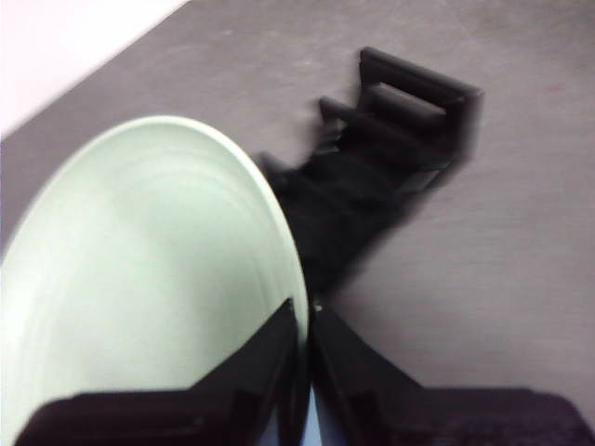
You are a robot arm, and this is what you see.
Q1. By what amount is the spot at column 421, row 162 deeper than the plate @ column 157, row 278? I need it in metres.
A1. 0.144

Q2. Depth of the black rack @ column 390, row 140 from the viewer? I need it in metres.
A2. 0.342

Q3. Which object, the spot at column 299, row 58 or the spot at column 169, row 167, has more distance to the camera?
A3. spot at column 299, row 58

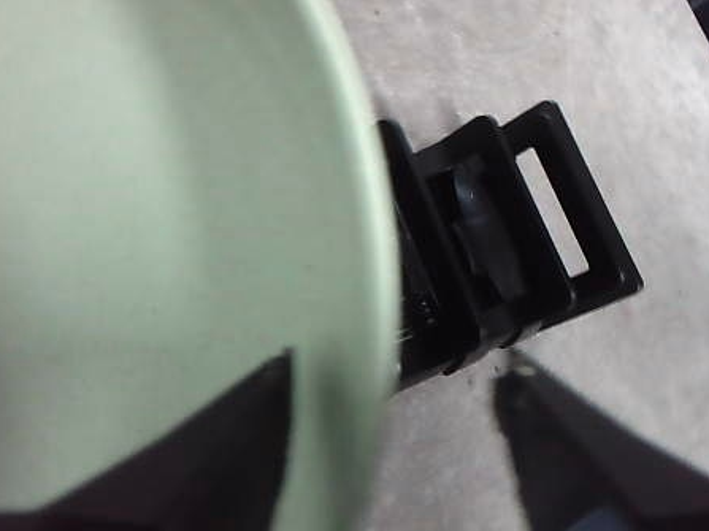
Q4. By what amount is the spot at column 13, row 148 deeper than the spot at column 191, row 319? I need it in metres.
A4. 0.030

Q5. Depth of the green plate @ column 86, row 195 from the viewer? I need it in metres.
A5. 0.179

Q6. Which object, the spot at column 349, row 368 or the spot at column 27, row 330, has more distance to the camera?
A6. spot at column 27, row 330

